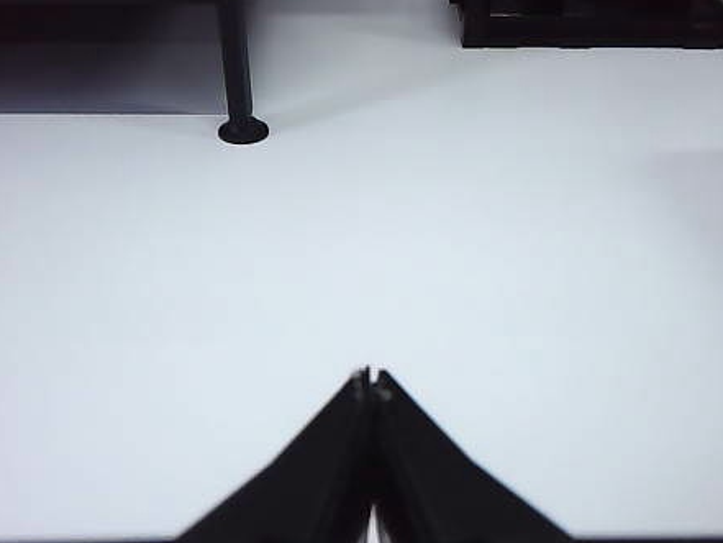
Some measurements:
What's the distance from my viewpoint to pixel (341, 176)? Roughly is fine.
Its depth is about 40 centimeters.
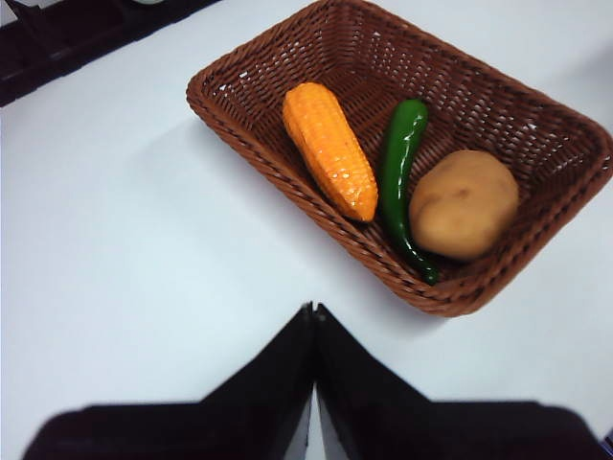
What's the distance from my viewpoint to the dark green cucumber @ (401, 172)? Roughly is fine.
Its depth is about 33 centimeters.
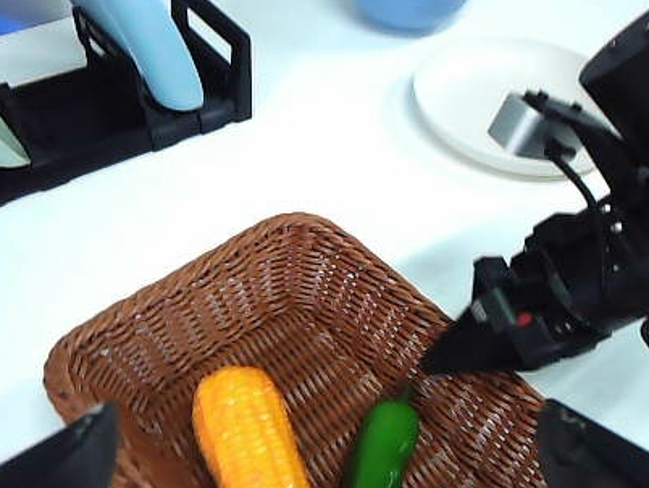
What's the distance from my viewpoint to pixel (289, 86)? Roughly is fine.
Its depth is about 71 centimeters.
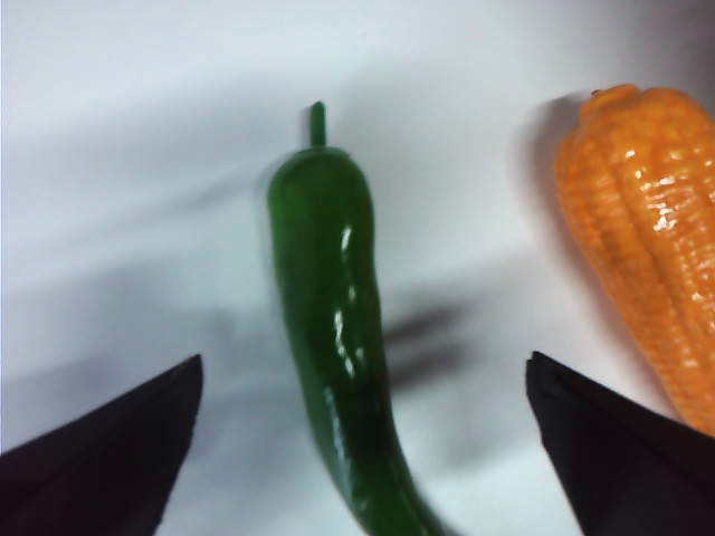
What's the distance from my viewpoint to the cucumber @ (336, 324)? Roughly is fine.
Its depth is about 14 centimeters.
